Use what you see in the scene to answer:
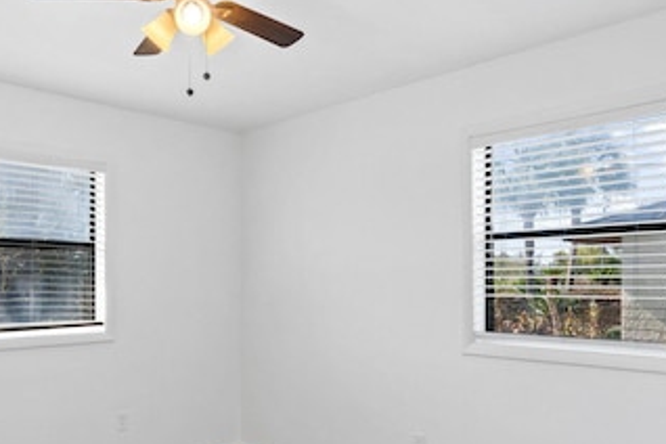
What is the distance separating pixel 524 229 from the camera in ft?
11.8

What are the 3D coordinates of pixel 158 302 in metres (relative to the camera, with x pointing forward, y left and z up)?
(4.35, 1.28, -0.59)

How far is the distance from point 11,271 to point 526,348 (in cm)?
305

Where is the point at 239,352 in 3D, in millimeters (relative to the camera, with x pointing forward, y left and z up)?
(4876, 762, -1062)

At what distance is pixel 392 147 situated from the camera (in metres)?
4.05

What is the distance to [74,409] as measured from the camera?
377 centimetres

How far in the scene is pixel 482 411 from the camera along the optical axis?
353cm

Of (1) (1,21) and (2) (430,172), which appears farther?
(2) (430,172)

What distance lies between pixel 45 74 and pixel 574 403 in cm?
337

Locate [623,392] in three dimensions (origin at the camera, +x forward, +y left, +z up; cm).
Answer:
(309, -134, -81)

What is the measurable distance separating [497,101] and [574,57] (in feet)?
1.40

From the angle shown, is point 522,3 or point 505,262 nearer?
point 522,3

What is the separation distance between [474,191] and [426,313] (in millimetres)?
762

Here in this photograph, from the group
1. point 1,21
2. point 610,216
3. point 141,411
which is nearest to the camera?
point 1,21

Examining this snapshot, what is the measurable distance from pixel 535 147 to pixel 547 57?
461 mm

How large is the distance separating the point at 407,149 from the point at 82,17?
81.0 inches

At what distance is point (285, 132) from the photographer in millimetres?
4704

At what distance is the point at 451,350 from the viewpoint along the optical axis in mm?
3674

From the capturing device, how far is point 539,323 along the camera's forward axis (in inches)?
139

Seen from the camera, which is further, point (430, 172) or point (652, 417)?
point (430, 172)

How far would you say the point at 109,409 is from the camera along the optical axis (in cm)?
397

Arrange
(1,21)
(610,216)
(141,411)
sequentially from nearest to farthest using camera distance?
(1,21) → (610,216) → (141,411)

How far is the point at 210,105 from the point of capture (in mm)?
4243
